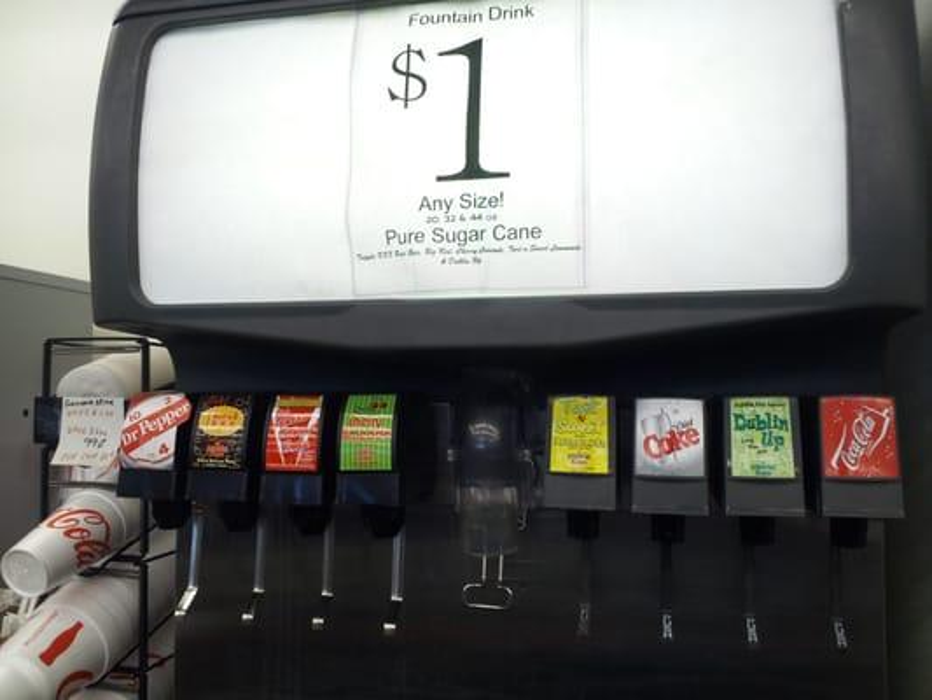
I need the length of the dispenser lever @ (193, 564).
Around 0.109 m.

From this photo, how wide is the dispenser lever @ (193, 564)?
Around 0.013 m.

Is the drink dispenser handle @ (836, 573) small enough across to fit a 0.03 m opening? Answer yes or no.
Yes.

